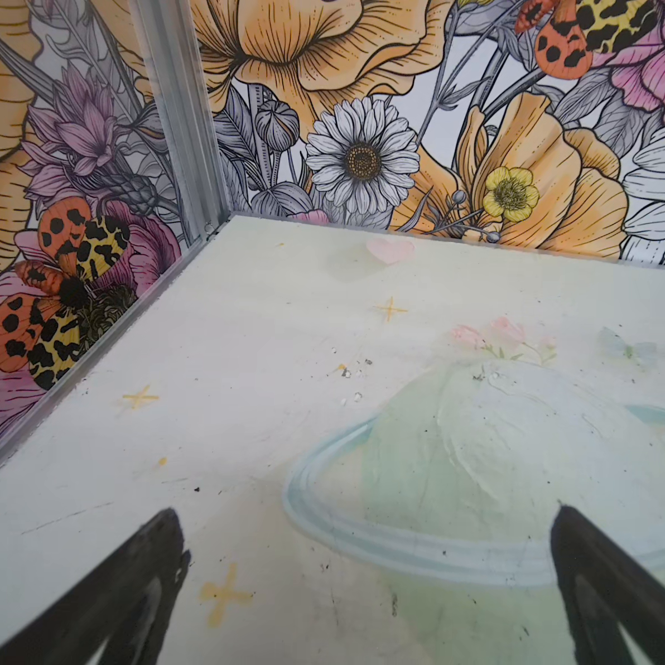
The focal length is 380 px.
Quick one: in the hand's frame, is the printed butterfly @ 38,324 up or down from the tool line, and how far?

50 millimeters down

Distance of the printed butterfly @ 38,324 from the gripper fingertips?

334 millimeters

